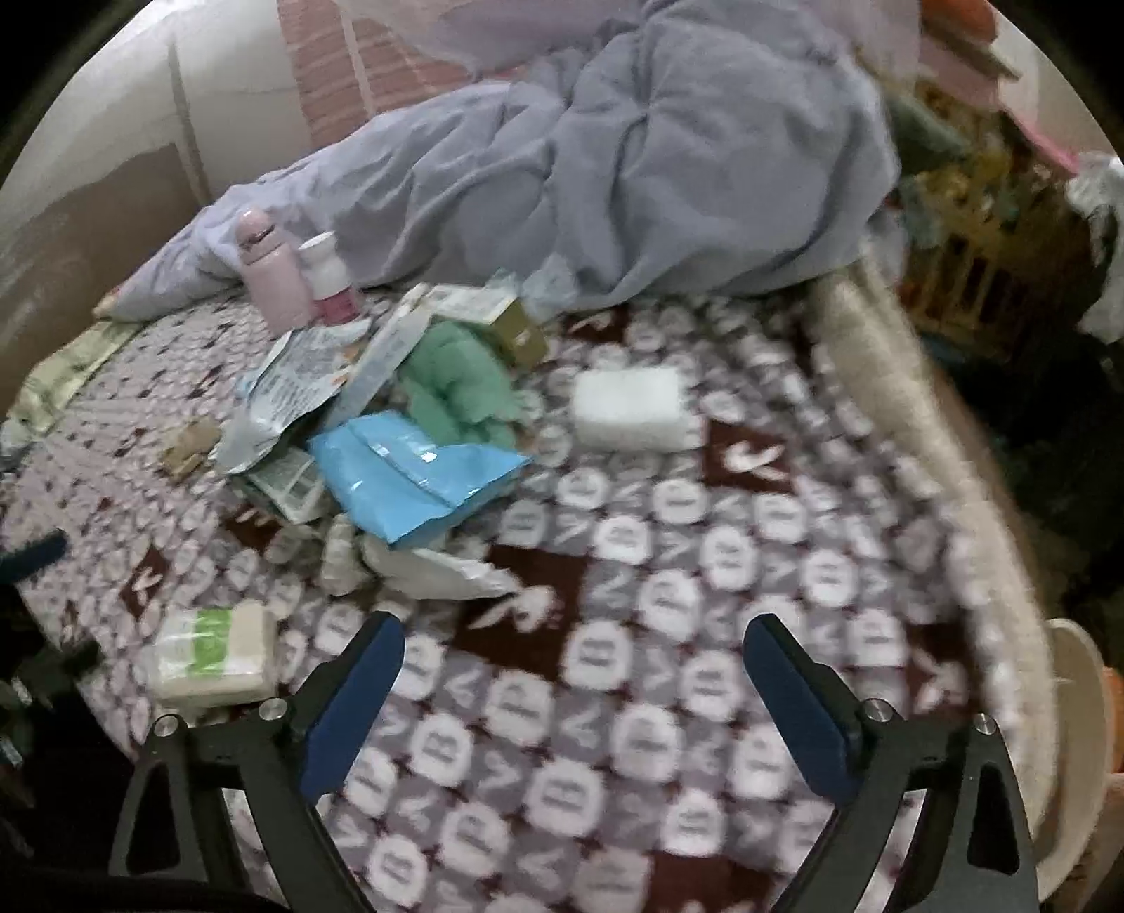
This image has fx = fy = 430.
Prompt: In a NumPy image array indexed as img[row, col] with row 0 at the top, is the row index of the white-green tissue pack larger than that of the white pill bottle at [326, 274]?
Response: Yes

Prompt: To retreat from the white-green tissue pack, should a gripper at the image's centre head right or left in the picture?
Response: Right

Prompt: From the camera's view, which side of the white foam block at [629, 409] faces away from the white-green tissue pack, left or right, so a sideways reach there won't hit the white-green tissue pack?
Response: Right

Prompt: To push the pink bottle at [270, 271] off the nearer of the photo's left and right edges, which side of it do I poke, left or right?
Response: Right

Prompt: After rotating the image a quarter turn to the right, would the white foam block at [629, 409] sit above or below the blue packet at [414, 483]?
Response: Below

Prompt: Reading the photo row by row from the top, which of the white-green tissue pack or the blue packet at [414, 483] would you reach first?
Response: The blue packet

